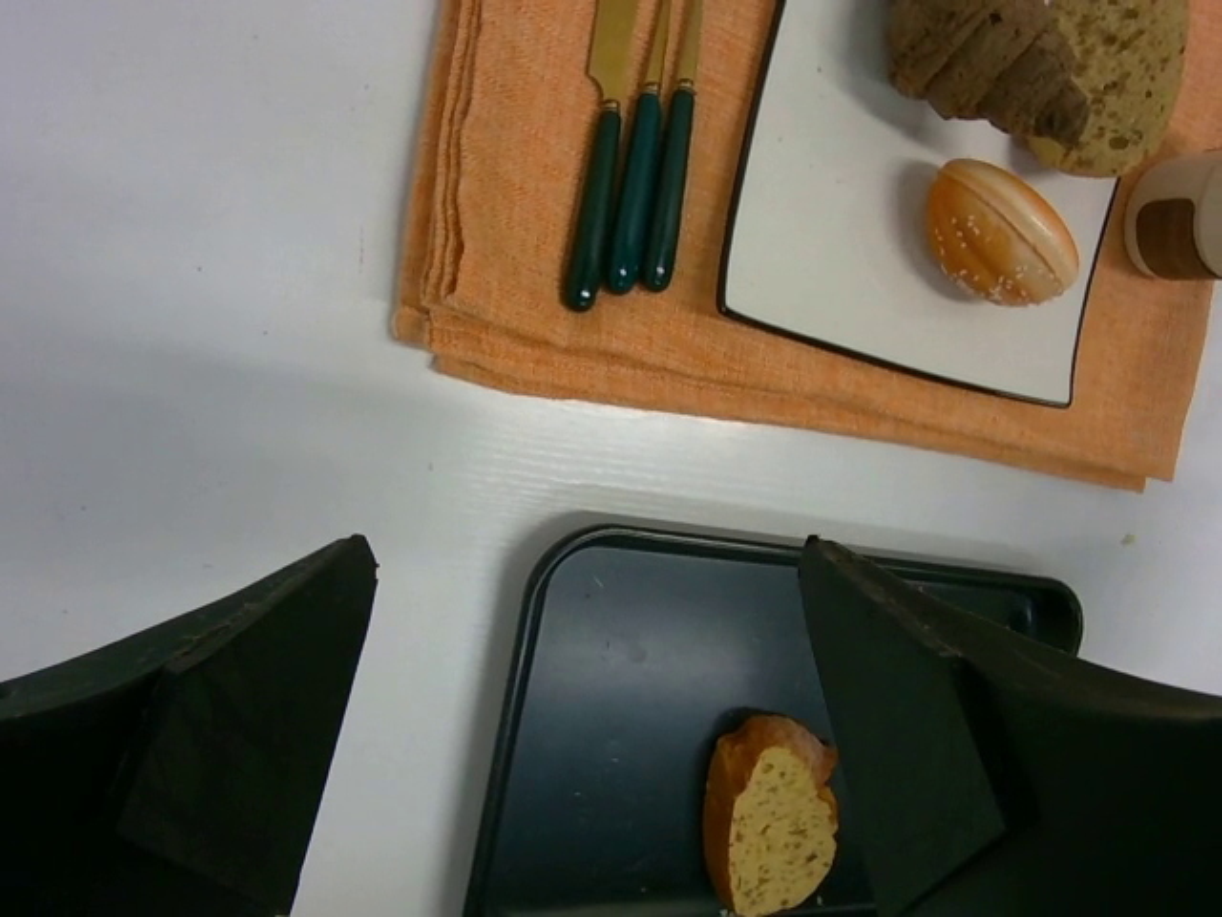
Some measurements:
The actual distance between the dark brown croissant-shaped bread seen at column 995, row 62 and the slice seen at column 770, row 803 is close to 35.5 cm.
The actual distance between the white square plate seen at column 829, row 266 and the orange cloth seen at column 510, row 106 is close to 15.6 cm.
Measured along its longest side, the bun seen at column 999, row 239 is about 7.7 cm.
